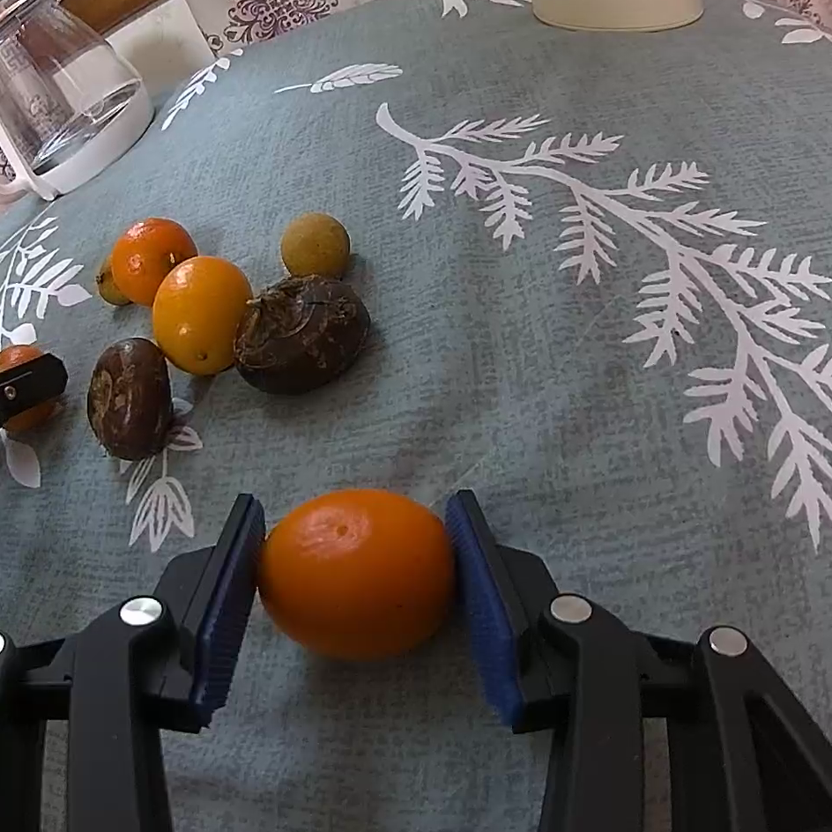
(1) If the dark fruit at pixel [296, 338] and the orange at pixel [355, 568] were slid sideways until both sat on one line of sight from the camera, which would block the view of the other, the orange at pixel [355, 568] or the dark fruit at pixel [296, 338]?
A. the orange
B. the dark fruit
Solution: A
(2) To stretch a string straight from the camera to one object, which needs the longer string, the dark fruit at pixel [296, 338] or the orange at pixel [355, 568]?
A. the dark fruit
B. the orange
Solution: A
